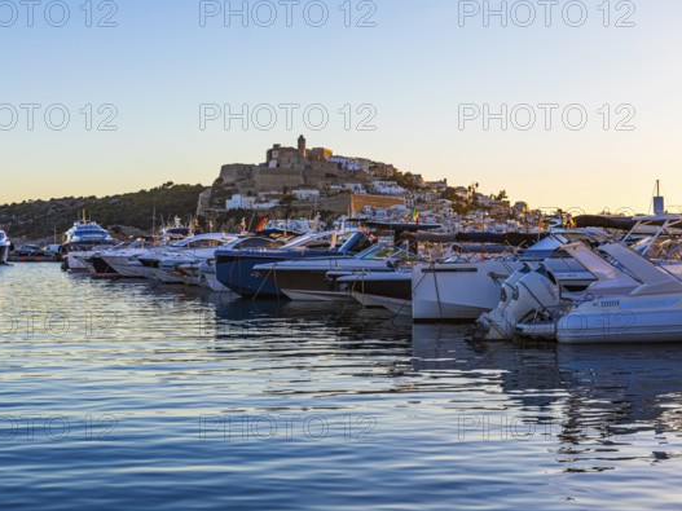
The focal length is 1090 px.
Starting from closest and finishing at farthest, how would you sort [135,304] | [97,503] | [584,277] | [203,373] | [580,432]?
[97,503] → [580,432] → [203,373] → [584,277] → [135,304]

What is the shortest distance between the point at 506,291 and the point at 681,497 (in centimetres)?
1210

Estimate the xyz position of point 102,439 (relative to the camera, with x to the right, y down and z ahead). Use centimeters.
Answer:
(-230, 177, 1052)

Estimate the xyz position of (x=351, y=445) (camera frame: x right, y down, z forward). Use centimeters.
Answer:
(10, 179, 1031)

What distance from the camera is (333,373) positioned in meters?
16.0

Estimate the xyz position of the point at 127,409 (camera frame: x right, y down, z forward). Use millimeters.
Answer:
(-2434, 1756, 12437)

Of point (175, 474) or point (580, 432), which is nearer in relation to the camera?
point (175, 474)

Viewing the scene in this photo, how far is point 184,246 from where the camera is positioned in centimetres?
4829

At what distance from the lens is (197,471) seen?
9.16 metres

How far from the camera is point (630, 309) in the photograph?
19.2 meters

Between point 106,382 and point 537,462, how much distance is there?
23.2 feet

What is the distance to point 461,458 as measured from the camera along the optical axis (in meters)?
9.77

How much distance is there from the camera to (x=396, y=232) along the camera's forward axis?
116ft

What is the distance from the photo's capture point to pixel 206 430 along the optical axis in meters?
11.1

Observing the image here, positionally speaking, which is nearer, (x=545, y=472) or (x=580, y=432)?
(x=545, y=472)

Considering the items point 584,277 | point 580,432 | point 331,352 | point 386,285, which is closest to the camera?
point 580,432

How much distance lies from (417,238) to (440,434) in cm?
1867

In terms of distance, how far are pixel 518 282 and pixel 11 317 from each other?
1412 centimetres

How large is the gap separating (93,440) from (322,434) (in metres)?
2.24

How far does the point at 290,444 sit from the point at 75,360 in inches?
320

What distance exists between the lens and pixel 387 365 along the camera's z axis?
17.2 m

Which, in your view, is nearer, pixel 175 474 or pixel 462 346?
pixel 175 474

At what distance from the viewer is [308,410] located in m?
12.4
